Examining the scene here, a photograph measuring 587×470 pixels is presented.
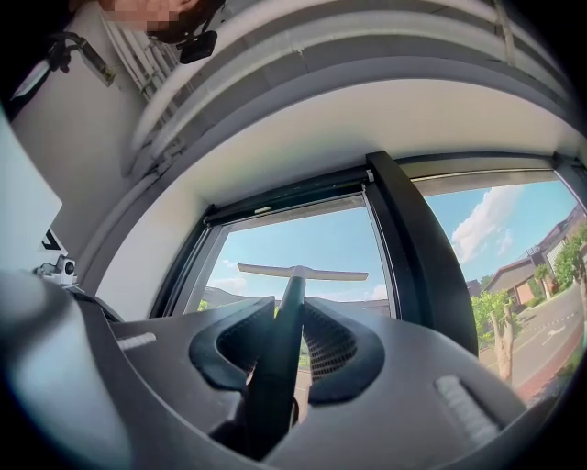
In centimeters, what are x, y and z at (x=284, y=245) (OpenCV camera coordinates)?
(-2.5, 5.6, 56.0)

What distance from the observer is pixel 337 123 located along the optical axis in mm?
383

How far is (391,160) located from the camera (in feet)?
1.227

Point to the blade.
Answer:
(302,271)

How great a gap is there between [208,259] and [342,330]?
76.7 cm

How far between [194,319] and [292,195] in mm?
483

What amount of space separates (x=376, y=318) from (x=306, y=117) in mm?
536

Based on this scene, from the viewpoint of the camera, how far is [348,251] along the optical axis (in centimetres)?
41.7

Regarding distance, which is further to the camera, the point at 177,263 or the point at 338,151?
the point at 177,263

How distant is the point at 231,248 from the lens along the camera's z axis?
71.6cm

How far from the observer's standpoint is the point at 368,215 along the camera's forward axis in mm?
448

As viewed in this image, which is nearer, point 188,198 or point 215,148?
point 215,148

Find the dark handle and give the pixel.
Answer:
[281, 359]

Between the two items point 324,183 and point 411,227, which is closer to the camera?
point 411,227

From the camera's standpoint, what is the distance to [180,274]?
52.7 cm

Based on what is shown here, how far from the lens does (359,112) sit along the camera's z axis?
1.110ft

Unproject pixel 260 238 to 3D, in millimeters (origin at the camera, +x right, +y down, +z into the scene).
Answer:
(-149, 31, 658)

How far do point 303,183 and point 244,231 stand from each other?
1.380 ft

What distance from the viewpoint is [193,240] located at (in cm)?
64.2
